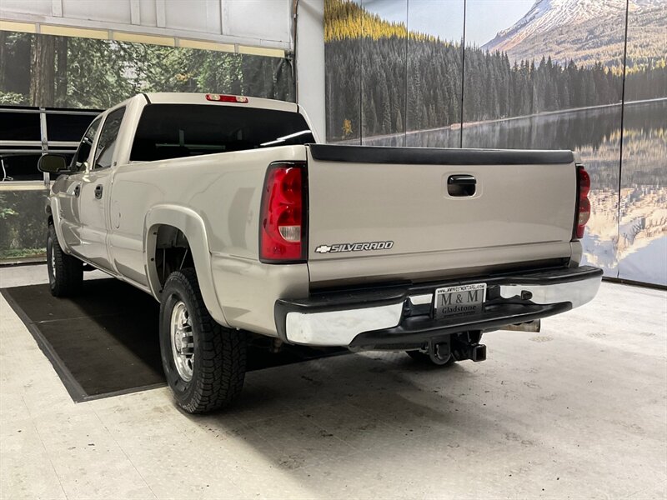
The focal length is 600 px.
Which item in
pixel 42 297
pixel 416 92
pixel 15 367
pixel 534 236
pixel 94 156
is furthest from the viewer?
pixel 416 92

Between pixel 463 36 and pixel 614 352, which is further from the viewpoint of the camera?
pixel 463 36

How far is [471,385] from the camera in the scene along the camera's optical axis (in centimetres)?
360

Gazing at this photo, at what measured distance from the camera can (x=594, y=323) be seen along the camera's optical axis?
508 cm

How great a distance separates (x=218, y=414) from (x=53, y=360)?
1589 mm

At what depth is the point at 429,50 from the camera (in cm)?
927

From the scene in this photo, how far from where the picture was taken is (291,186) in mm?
2275

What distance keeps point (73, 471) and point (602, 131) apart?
638cm

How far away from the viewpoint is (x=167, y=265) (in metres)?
3.57

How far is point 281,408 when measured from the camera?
3.24 meters

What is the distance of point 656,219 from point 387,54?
18.2 feet

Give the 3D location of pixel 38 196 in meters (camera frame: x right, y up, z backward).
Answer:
(-4.80, 0.88, -9.80)

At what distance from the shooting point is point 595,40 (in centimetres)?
675

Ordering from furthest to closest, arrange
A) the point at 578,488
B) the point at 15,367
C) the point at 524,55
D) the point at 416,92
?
the point at 416,92 > the point at 524,55 > the point at 15,367 > the point at 578,488

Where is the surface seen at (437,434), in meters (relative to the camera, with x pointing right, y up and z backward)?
(0.50, -0.90, -2.92)

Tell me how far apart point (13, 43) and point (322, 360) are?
8286 millimetres

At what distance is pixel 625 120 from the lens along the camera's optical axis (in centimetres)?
655

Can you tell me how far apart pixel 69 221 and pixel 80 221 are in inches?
18.0

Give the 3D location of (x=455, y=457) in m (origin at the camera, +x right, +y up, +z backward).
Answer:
(0.54, -0.92, -2.68)

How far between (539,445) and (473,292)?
82cm

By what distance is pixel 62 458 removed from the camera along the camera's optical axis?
2.67 meters

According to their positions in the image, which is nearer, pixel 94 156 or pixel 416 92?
pixel 94 156
